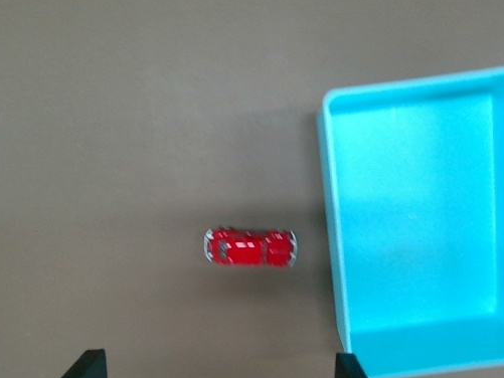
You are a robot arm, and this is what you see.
(1) Image question: is the glossy red car up or down from the blue box @ (443,168)?
Solution: Down.
(2) The blue box @ (443,168) stays where it is. Does the glossy red car need to be moved left or right to reach it?
Solution: Right.
